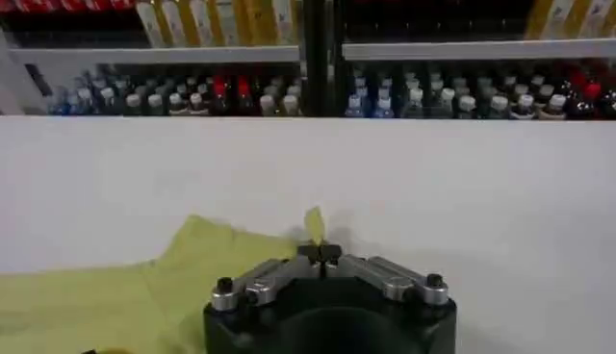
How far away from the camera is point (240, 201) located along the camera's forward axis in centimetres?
27.1

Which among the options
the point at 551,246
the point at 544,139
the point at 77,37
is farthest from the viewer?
the point at 77,37

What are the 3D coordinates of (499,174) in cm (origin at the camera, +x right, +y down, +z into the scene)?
(16.6, -0.8, 28.1)

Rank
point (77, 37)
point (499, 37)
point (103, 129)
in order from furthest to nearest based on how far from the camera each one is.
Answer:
point (77, 37) → point (499, 37) → point (103, 129)

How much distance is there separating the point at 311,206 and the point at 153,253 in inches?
4.87

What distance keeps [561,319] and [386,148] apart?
0.628 ft

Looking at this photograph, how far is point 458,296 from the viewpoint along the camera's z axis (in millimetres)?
195

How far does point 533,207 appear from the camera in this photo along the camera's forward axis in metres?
0.250

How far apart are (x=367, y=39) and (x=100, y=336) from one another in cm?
77.1

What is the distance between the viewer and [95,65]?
110.0cm

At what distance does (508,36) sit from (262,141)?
721mm

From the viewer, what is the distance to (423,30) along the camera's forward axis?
0.766 m

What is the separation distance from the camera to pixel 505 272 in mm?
206

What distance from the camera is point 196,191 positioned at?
0.283 m

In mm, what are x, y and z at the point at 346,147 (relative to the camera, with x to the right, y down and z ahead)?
(35, -36, 324)

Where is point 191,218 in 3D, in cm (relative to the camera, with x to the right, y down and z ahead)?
(-9.7, 2.9, 25.6)

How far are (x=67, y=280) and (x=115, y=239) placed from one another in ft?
0.129

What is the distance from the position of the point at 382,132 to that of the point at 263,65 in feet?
2.502

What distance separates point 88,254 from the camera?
23.4 cm

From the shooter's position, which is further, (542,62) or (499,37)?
(542,62)

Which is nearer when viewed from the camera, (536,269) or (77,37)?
(536,269)

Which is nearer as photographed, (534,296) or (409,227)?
(534,296)

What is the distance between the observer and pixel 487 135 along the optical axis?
329 millimetres
